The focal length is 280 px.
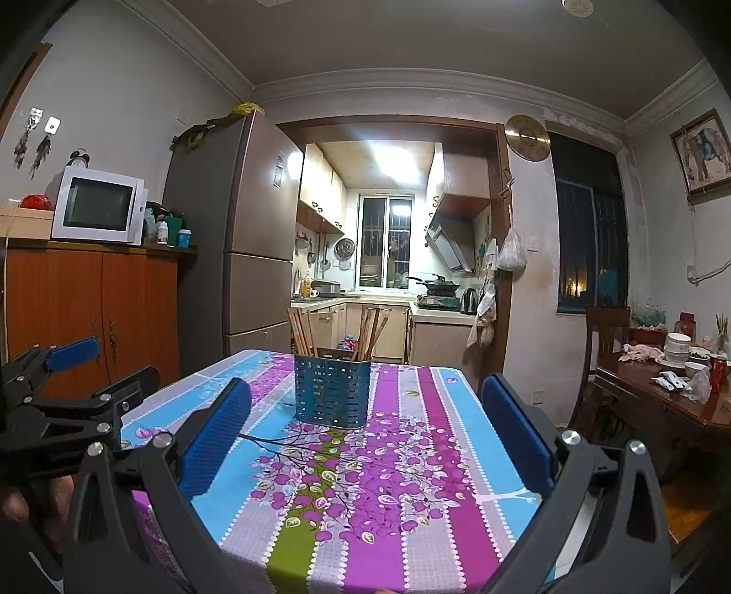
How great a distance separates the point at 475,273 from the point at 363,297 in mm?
1654

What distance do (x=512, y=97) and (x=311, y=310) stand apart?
230.3 cm

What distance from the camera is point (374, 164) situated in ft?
9.594

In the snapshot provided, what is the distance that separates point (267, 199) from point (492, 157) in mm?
1500

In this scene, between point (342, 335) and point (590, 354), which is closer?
point (590, 354)

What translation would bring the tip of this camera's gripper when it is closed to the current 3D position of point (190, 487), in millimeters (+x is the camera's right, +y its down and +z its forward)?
(-56, 22, -69)

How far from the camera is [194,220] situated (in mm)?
1108

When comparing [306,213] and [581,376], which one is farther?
[306,213]

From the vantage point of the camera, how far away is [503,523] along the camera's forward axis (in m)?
0.236

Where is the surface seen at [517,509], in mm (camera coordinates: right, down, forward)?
(202, 277, 256)

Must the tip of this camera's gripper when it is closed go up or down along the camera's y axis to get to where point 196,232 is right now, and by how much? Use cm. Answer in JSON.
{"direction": "up", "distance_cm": 36.2}

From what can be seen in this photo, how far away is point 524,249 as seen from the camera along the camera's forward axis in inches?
59.09

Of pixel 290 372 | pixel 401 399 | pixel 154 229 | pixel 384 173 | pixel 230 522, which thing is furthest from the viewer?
pixel 384 173

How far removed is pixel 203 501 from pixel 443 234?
8.442 feet

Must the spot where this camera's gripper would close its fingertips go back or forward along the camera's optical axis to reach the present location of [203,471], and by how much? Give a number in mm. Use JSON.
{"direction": "back", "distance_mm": 60}

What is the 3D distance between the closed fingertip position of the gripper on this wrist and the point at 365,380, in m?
0.386

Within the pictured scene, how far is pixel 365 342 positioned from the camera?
0.540 m

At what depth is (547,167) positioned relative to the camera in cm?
144.1

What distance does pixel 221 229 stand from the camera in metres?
1.066

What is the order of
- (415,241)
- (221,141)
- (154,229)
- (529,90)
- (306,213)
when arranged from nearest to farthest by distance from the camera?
(154,229) → (221,141) → (529,90) → (306,213) → (415,241)

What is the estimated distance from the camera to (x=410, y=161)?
2751mm

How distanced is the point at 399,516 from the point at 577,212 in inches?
83.21

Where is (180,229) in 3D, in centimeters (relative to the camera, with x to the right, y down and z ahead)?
(-81.3, -31.9, 99.9)

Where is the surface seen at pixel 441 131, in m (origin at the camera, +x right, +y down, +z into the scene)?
(0.509, -1.169, 1.621)

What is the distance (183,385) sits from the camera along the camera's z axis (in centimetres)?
58.0

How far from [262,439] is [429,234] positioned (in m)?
3.055

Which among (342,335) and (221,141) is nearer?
(221,141)
